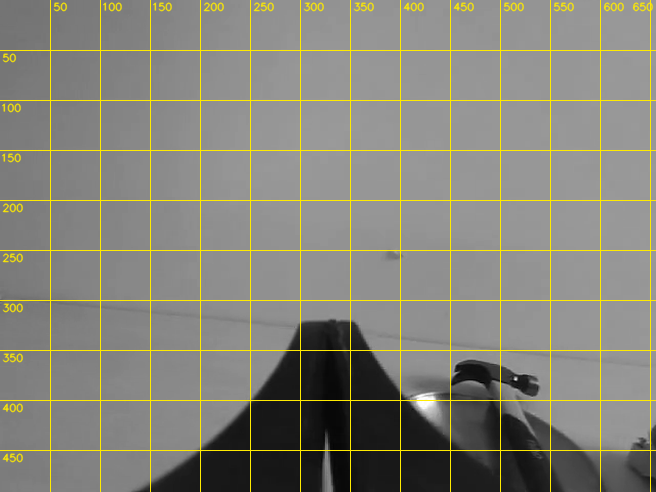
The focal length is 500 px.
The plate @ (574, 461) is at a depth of 488 mm.
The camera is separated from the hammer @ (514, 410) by 531 mm.
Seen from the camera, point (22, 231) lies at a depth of 651 mm.
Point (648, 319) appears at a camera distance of 732 mm.
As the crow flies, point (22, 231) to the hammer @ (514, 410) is 624 mm.
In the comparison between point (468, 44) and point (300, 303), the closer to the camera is point (468, 44).
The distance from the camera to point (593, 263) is 708 mm.
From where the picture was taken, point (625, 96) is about 639 mm away.
